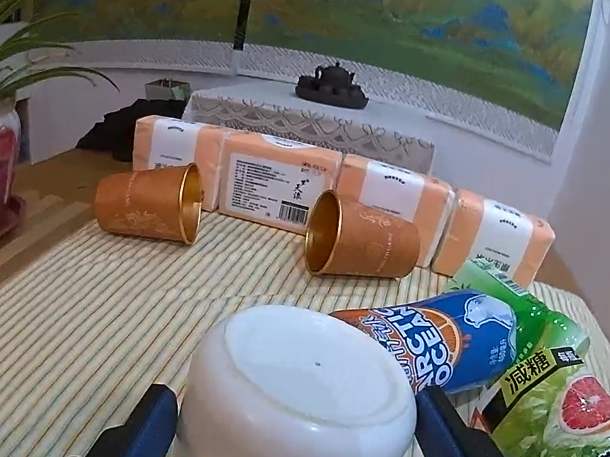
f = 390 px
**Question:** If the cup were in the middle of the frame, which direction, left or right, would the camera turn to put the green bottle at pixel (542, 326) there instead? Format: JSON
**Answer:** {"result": "right"}

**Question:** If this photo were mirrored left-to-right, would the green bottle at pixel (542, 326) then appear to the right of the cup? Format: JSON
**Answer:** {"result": "no"}

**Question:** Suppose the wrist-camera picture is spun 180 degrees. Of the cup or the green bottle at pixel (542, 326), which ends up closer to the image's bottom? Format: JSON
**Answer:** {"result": "the cup"}

